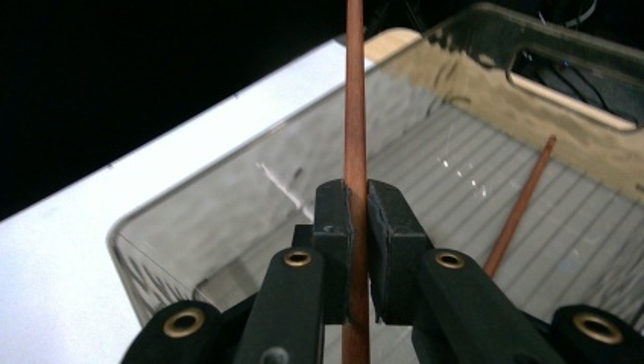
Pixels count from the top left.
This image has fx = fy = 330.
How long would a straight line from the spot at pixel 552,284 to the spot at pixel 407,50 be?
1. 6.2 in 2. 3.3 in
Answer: 1
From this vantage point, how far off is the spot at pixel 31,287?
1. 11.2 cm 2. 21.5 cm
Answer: 2
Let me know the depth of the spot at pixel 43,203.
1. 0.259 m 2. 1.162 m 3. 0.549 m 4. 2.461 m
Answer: 1
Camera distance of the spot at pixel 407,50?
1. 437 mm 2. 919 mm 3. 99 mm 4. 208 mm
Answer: 4
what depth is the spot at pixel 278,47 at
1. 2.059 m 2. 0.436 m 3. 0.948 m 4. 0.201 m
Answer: 2
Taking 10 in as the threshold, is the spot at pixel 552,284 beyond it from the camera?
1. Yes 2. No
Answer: 2
